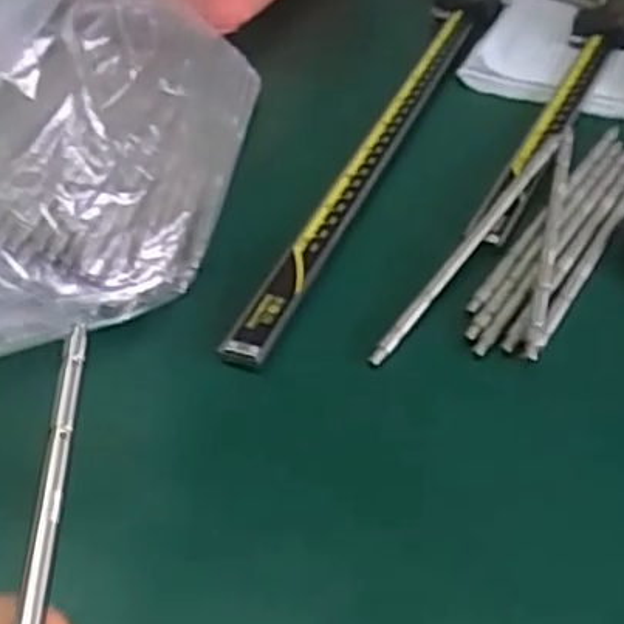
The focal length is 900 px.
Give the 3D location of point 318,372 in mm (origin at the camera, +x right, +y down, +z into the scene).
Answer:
(2, 21, 321)

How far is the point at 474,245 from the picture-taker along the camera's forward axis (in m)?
0.364

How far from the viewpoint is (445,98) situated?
467mm

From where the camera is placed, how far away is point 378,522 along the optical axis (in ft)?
1.024

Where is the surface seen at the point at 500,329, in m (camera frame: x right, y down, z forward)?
(0.069, 0.006, 0.330)

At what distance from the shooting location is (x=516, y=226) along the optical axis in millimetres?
373

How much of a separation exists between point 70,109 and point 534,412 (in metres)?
0.187

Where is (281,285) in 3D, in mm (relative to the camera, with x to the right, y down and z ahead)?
(-12, -10, 344)

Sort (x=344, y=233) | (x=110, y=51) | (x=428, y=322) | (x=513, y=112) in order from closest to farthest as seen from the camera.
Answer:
(x=110, y=51), (x=428, y=322), (x=344, y=233), (x=513, y=112)

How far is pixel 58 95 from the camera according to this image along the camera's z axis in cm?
29.2

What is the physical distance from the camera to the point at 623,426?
31.0 centimetres

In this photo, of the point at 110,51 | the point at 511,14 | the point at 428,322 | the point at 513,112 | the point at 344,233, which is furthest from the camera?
the point at 511,14

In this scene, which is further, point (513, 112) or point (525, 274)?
point (513, 112)

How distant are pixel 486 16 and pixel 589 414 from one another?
0.297m

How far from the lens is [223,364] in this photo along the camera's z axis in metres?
0.323

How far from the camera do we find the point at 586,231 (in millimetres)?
371

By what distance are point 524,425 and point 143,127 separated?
16.8cm

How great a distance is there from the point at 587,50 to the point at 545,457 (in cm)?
27.0

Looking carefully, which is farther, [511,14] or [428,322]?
[511,14]

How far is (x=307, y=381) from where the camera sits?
32.1 centimetres

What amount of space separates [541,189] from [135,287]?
180 millimetres

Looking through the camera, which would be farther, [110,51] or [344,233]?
[344,233]
